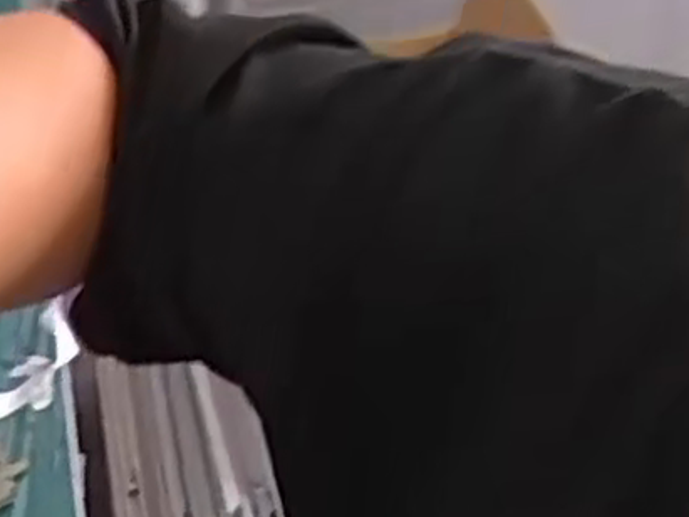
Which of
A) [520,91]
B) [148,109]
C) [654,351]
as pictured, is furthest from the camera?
[148,109]

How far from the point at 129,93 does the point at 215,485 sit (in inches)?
20.46

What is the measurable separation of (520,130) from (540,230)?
2.7cm

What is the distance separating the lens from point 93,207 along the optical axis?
0.352 m

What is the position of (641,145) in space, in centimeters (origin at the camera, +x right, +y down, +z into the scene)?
(7.0, -2.7, 28.4)

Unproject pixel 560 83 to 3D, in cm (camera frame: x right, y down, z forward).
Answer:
(5.4, -4.4, 30.1)

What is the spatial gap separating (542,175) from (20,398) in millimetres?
481

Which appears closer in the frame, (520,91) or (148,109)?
(520,91)

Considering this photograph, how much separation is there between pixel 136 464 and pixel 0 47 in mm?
566

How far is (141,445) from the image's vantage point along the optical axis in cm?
85.9

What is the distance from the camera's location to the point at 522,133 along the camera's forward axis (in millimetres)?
298

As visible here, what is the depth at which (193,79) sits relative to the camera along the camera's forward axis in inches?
13.72

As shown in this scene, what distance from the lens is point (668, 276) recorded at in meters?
0.275

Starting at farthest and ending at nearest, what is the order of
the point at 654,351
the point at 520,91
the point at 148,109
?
1. the point at 148,109
2. the point at 520,91
3. the point at 654,351

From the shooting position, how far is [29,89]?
34.3cm

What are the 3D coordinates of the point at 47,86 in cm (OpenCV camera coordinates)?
(-9.0, -5.2, 34.5)

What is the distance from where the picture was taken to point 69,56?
1.164ft

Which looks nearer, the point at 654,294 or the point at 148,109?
the point at 654,294

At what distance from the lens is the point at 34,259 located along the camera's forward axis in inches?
13.59

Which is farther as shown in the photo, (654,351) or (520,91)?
(520,91)

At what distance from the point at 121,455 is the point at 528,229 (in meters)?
0.648

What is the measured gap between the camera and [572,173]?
0.952ft

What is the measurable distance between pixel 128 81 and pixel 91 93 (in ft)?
0.041
